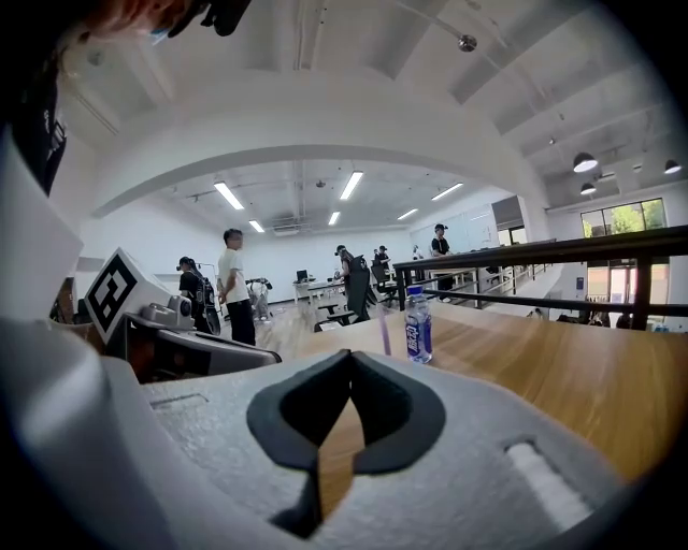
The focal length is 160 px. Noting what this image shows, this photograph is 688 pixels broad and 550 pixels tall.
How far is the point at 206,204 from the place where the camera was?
347.4 centimetres

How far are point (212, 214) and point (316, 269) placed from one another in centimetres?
383.8

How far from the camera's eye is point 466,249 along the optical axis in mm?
4846

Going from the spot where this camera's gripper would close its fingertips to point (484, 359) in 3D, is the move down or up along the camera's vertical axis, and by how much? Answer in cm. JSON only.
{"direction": "down", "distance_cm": 17.6}

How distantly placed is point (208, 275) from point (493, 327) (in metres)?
5.469

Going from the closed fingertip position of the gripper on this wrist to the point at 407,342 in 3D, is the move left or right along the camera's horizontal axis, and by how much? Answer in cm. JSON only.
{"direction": "right", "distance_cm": 17.3}

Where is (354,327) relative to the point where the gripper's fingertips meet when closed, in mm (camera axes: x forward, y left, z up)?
(674, -40, -219)

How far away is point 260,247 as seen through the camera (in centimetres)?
541.0

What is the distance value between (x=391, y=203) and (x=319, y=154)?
460.5 cm

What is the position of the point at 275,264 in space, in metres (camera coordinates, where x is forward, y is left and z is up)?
(5.506, 2.544, 0.259)

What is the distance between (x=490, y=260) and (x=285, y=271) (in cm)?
571.0

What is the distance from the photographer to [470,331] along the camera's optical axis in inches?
18.98

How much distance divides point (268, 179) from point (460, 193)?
18.947 ft

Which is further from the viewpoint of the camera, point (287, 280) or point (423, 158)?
point (287, 280)

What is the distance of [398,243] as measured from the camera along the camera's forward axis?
19.149 feet

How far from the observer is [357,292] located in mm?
1683

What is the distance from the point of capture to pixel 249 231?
5344mm

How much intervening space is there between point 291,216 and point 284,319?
143.46 inches

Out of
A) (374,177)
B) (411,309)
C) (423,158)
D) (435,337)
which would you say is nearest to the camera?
(411,309)

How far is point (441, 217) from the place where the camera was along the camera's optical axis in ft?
17.875

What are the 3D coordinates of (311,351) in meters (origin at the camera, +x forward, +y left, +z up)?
(0.570, 0.136, -0.300)

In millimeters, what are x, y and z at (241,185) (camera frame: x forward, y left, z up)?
(3323, 2609, 2138)

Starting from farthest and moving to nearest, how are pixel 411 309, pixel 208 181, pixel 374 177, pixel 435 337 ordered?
pixel 374 177, pixel 208 181, pixel 435 337, pixel 411 309

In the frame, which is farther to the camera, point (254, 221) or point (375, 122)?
point (254, 221)

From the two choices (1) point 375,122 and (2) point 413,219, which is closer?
(1) point 375,122

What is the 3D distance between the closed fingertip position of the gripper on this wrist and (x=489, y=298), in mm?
957

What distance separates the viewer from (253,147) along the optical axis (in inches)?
44.00
